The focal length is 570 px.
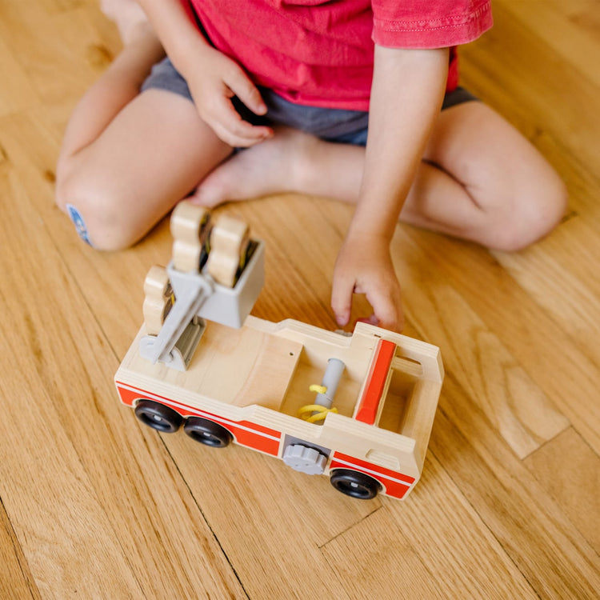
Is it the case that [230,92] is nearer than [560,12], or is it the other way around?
[230,92]

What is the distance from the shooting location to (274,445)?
0.56 meters

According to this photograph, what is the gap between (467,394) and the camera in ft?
2.19

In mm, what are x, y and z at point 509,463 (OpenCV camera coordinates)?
(231, 181, 629)

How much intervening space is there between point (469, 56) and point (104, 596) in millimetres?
975

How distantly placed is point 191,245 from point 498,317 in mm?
467

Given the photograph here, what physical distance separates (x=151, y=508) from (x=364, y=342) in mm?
273

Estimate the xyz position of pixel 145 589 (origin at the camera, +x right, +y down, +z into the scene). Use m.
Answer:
(-0.15, 0.27, 0.54)

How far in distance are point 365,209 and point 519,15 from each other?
681 mm

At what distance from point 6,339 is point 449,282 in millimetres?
550

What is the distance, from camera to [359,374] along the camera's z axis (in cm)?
58

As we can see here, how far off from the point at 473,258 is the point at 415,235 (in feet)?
0.27

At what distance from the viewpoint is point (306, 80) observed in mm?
670

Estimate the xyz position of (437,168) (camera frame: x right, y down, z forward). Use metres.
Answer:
(0.19, -0.18, 0.77)

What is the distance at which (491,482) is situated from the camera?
62 cm

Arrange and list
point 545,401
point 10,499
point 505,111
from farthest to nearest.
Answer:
point 505,111
point 545,401
point 10,499

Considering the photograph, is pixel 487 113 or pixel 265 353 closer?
pixel 265 353

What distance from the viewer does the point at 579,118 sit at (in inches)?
36.7

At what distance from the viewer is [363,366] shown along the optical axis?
57 cm

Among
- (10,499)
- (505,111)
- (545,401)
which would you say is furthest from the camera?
(505,111)

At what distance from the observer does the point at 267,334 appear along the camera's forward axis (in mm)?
583

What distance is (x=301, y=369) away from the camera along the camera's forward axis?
1.98 feet

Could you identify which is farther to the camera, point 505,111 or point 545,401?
point 505,111
